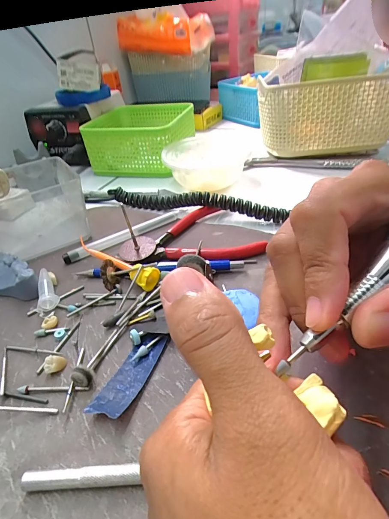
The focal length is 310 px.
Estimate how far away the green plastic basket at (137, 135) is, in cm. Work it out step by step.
Endpoints: (82, 138), (194, 134)
Actual size ≈ 16.6 cm
Apparent size = sqrt((194 - 82)^2 + (138 - 134)^2) = 112 px
Distance = focal length * actual size / apparent size = 310 * 16.6 / 112 = 45.9 cm
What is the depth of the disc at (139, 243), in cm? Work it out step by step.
Endpoints: (124, 206), (121, 259)
Actual size ≈ 4.5 cm
Apparent size = sqrt((124 - 121)^2 + (259 - 206)^2) = 53 px
Distance = focal length * actual size / apparent size = 310 * 4.5 / 53 = 26.3 cm
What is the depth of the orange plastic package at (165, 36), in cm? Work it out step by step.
Endpoints: (116, 31), (214, 36)
Actual size ≈ 19.1 cm
Apparent size = sqrt((214 - 116)^2 + (36 - 31)^2) = 98 px
Distance = focal length * actual size / apparent size = 310 * 19.1 / 98 = 60.4 cm
